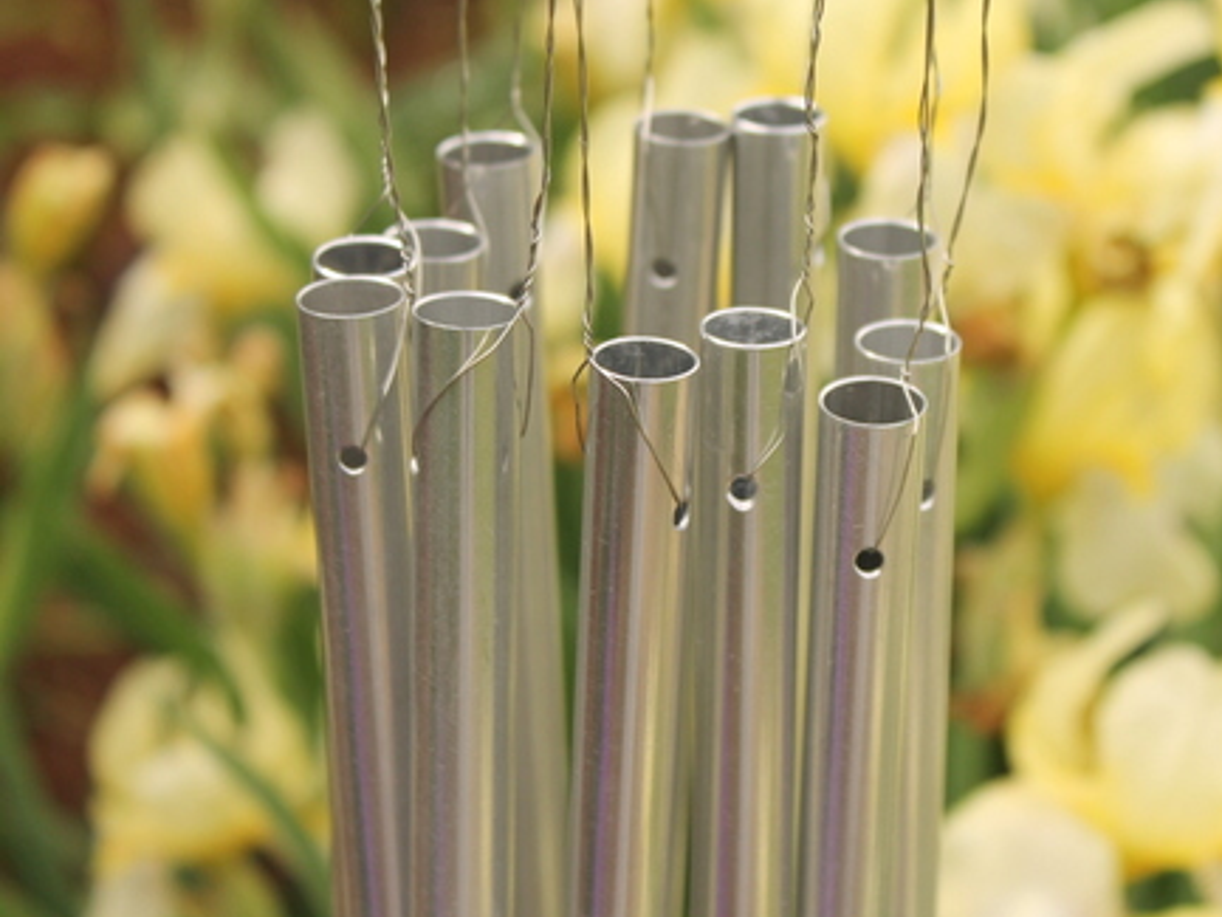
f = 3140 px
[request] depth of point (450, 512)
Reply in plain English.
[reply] Looking through the camera, point (450, 512) is about 45.0 cm away.
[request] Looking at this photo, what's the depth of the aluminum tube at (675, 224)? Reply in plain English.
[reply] The picture puts the aluminum tube at (675, 224) at a depth of 49.2 cm.
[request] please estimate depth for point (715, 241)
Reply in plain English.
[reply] Point (715, 241) has a depth from the camera of 49.5 cm.
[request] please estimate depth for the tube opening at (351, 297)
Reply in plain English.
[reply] The tube opening at (351, 297) appears at a camera distance of 45.7 cm.
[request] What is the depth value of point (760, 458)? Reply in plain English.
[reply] The z-distance from the camera to point (760, 458) is 44.7 cm.
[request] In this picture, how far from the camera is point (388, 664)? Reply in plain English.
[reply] From the viewpoint of this photo, point (388, 664) is 47.2 cm away.
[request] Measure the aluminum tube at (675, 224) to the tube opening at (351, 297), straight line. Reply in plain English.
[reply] distance from the aluminum tube at (675, 224) to the tube opening at (351, 297) is roughly 5.9 cm
